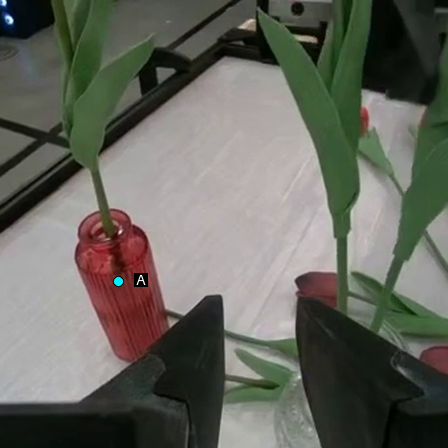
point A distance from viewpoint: 290 millimetres
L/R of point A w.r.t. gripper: left
